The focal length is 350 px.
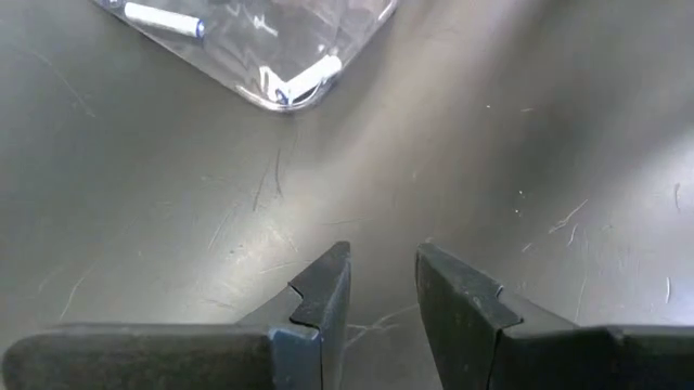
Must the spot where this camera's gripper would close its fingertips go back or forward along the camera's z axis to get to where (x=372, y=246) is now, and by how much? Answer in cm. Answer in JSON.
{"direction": "forward", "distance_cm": 8.7}

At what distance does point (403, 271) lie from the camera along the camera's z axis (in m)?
0.195

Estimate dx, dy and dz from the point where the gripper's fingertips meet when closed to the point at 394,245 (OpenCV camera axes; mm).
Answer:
(15, 7, 89)

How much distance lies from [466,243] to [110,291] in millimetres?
190

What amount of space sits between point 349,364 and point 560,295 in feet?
0.424

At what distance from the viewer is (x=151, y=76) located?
21.0 centimetres

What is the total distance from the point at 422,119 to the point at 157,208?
16.6 cm

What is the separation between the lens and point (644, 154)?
0.248 metres

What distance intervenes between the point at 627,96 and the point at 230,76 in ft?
0.949

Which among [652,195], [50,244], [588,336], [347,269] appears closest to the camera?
[588,336]

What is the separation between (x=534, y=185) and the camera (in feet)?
0.741

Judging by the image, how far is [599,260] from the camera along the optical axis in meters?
0.215

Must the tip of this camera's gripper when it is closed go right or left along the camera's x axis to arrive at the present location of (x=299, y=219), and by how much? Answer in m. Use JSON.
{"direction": "left", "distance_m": 0.038}

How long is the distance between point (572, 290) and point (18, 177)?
0.311 metres

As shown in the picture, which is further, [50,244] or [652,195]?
[652,195]

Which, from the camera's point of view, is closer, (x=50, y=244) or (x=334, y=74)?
(x=50, y=244)

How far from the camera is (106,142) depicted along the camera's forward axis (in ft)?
0.634

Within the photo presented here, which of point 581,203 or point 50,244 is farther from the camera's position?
point 581,203

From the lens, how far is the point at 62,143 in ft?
0.621

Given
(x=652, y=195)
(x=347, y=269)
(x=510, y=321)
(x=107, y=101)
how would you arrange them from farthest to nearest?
(x=652, y=195), (x=107, y=101), (x=347, y=269), (x=510, y=321)

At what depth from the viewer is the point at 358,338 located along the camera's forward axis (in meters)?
0.180

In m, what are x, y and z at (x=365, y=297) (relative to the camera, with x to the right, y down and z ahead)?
(0.008, 0.052, 0.187)

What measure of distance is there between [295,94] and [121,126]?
3.93 inches

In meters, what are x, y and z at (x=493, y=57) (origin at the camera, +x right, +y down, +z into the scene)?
(0.106, -0.104, 0.257)

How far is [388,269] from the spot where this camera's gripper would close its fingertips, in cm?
8.7

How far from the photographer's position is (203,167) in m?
0.197

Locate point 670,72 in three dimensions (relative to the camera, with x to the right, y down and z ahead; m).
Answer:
(0.258, -0.102, 0.280)
